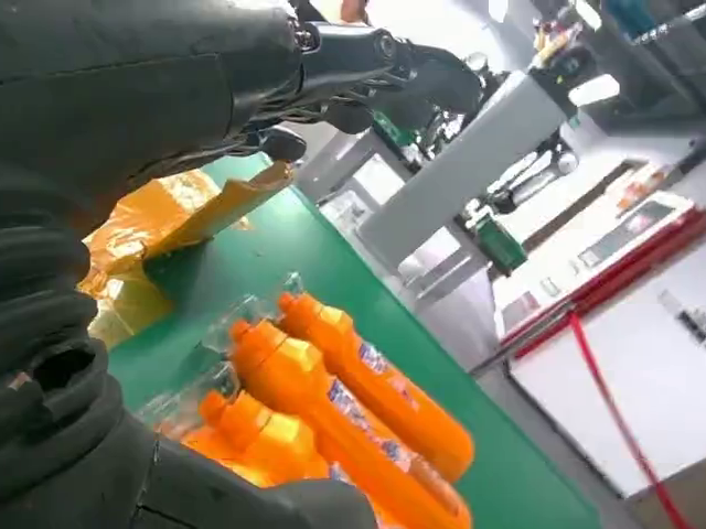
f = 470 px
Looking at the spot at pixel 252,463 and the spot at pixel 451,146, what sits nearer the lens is the spot at pixel 252,463.
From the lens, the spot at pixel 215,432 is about 0.365 meters away.
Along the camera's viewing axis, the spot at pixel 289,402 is 0.401 meters out.
